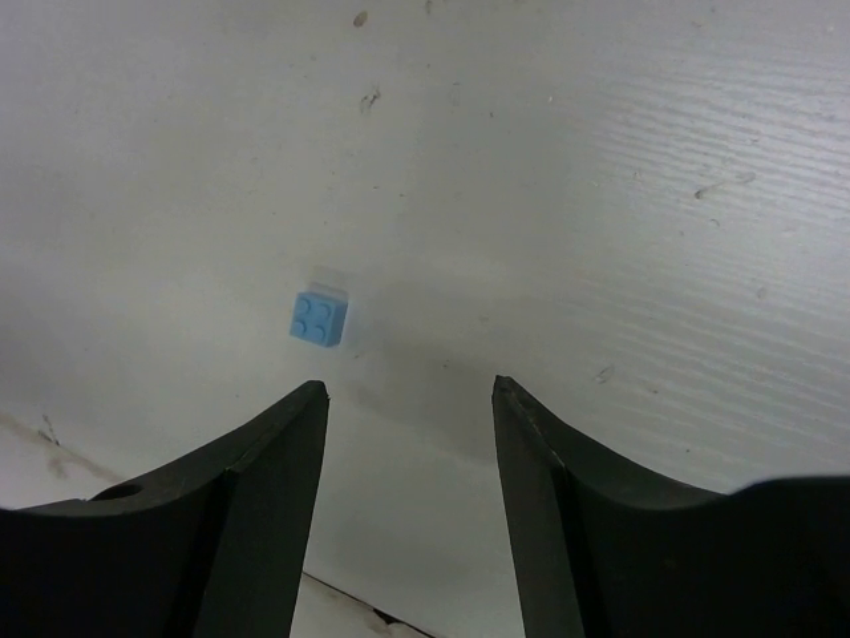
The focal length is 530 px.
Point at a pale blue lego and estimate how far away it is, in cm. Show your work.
Location: (320, 313)
Endpoints: (294, 314), (343, 325)
Apparent size = sqrt((343 - 294)**2 + (325 - 314)**2) = 50 px
Actual size ~ 1.8 cm
Depth = focal length * actual size / apparent size = 530 * 1.8 / 50 = 19.1 cm
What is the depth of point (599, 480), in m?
0.078
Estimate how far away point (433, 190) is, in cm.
17.5
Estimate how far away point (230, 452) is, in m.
0.094
